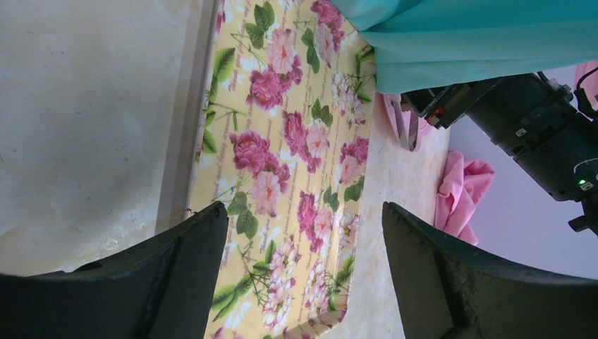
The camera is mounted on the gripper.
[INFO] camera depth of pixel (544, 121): 23.4 centimetres
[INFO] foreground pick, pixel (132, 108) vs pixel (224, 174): pixel (132, 108)
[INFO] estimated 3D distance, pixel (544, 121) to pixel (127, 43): 28.8 centimetres
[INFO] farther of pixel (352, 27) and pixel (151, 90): pixel (352, 27)
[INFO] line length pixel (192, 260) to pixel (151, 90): 10.1 centimetres
